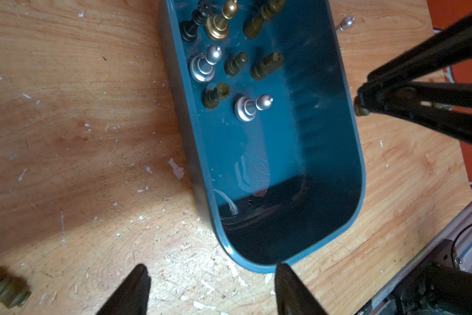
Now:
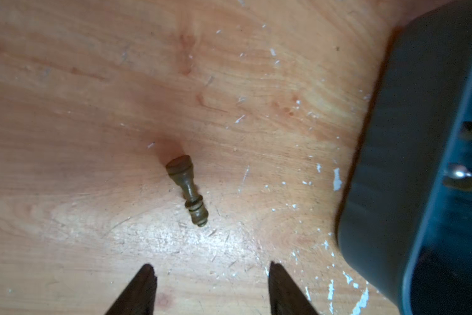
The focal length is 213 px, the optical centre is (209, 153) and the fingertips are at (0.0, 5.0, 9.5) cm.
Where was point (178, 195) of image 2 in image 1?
out of view
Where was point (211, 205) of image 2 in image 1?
[34, 274]
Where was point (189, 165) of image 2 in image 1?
out of view
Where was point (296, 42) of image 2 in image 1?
[51, 74]
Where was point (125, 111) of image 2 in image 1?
out of view
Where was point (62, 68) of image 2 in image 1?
out of view
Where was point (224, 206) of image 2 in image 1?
[53, 265]
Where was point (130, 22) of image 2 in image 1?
out of view
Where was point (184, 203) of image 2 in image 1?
out of view
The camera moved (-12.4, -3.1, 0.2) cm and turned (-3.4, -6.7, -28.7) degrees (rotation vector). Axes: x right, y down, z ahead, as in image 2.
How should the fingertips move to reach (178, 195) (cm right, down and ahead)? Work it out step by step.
In image 1: out of view, so can't triangulate
Depth by eye: about 15.2 cm
Right of the camera: about -2.2 cm
Down from the camera: about 2.8 cm
From the fingertips = (right, down, depth) - fingertips = (-2.2, 2.8, 15.2) - (0.0, 5.0, 9.5) = (-2.2, -2.2, 5.7) cm
Is that point where the fingertips would close? no
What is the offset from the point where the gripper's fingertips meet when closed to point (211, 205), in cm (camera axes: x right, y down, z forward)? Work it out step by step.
In image 1: (34, 274)
Lens distortion: small
Without the rotation = (34, 274) rotated by (3.4, 6.7, 28.7) degrees = (46, 167)
Parallax in x = 46 - 211 = -165 px
Pixels from centre = 46 - 209 = -163 px
Depth = (focal length * move right - pixels from centre * move ahead) / parallax = (213 * (-12.4) - (-163) * 0.2) / (-165) = (-2641.2 - (-32.6)) / (-165) = -2608.6 / (-165) = 15.8 cm
Right of the camera: about 0.2 cm
Down from the camera: about 3.6 cm
From the fingertips = (right, down, depth) - fingertips = (0.2, 3.6, 15.8) - (0.0, 5.0, 9.5) = (0.2, -1.4, 6.3) cm
Is that point where the fingertips would close? no
